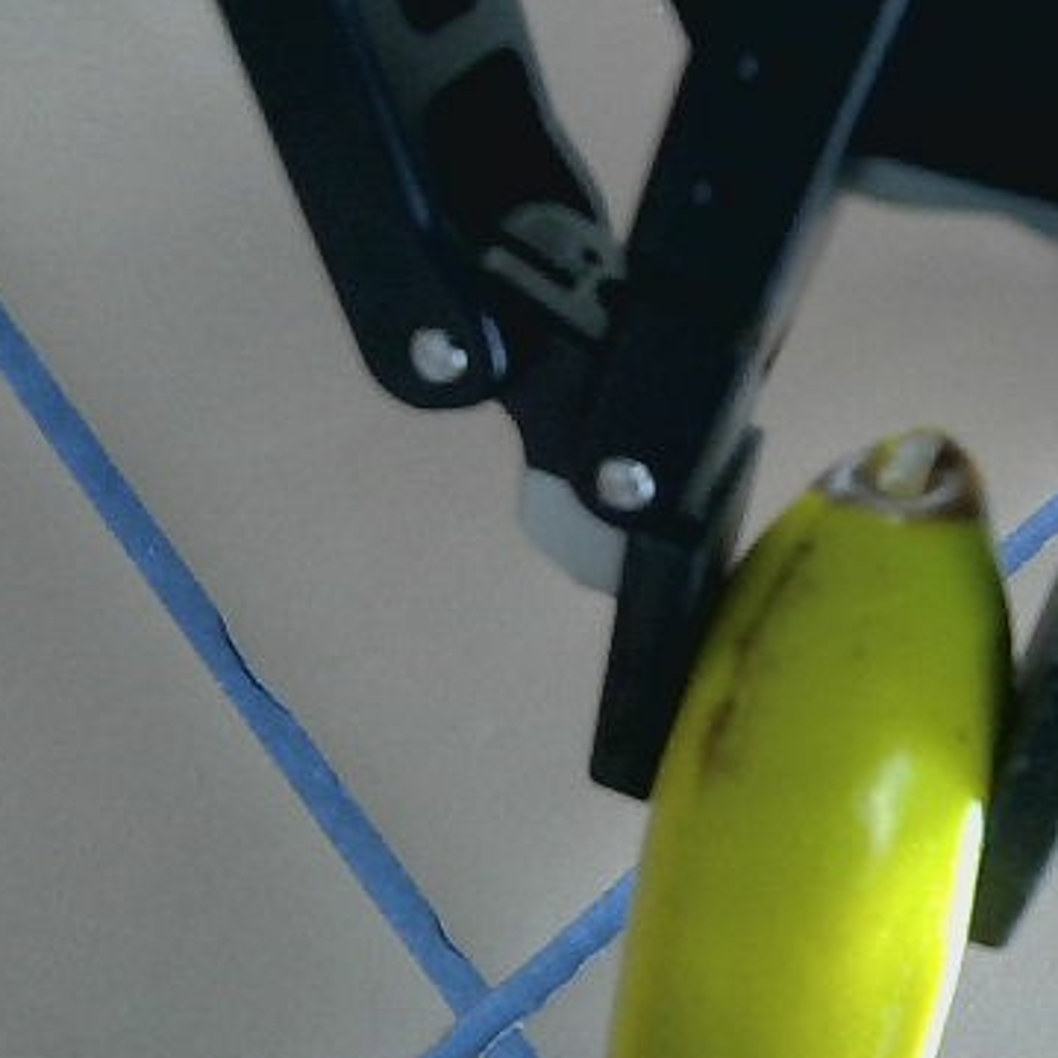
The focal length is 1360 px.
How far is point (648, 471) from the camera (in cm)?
11.3
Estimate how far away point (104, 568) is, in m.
0.32
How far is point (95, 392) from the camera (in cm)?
33.3
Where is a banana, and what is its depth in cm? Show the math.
Location: (818, 800)
Edge pixels: (651, 817), (975, 875)
Size in pixels = √((975 − 651)² + (875 − 817)²) = 329 px
True size ≈ 2.9 cm
Distance = focal length × true size / size in pixels = 1360 × 2.9 / 329 = 12.0 cm
